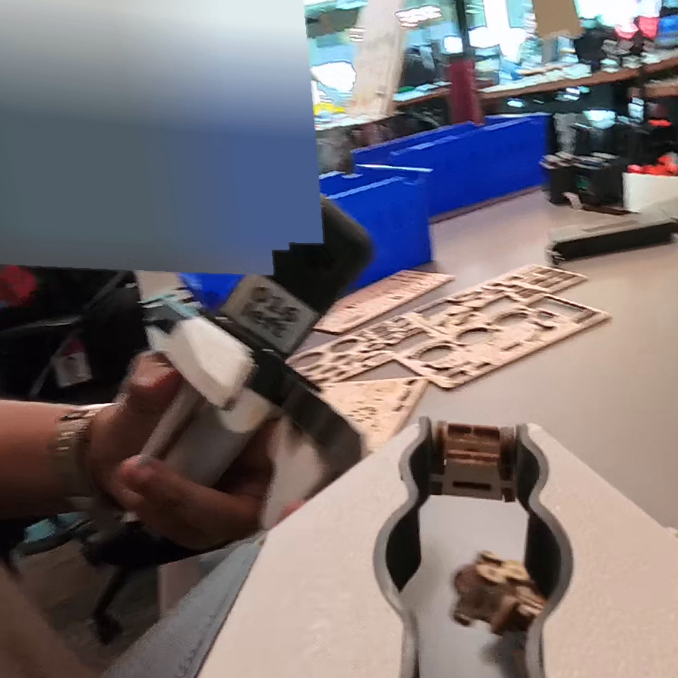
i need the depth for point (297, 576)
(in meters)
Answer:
It's about 0.086 m away.
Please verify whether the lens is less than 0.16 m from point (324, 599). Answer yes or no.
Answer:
Yes
